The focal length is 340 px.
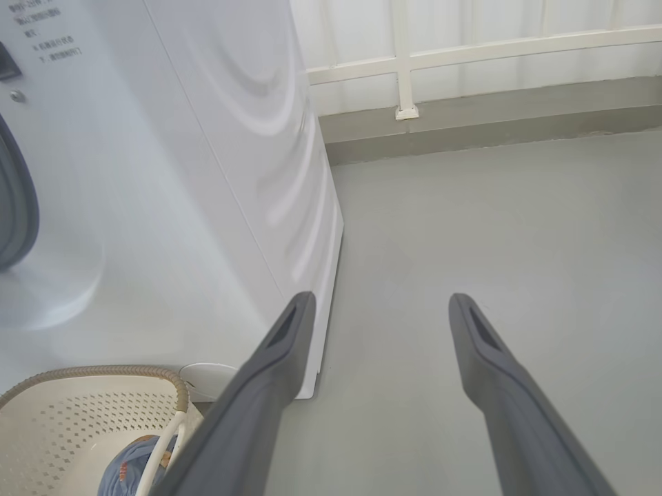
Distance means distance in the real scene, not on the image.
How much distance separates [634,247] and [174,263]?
2.463 feet

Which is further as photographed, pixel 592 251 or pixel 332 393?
pixel 592 251

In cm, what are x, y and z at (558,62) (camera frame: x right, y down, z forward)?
(73.4, -60.5, 104.7)

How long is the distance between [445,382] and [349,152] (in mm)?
787

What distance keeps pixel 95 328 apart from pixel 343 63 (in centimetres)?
98.7

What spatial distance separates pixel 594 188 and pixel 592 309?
0.38 m

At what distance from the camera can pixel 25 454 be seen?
467 mm

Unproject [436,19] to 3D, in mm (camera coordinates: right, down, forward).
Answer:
(303, -659, 989)

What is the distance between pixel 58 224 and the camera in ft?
1.11

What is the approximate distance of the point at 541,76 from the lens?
42.59 inches

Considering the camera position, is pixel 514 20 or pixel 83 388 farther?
pixel 514 20

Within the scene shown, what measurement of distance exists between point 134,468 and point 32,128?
33.1 centimetres

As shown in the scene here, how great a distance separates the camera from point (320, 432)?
0.46 metres

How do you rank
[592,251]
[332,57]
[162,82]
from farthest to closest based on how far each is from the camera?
[332,57]
[592,251]
[162,82]

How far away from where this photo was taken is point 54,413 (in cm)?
49.7

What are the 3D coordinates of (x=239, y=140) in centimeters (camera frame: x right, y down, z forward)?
(-8.8, -10.4, 35.1)

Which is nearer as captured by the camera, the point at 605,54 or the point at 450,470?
the point at 450,470

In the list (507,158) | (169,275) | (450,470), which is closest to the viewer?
(169,275)

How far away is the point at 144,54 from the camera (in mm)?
239

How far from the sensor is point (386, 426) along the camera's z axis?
1.455 feet

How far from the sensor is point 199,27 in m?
0.30

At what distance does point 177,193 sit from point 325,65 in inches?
39.38

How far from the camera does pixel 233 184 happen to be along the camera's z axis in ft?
1.08
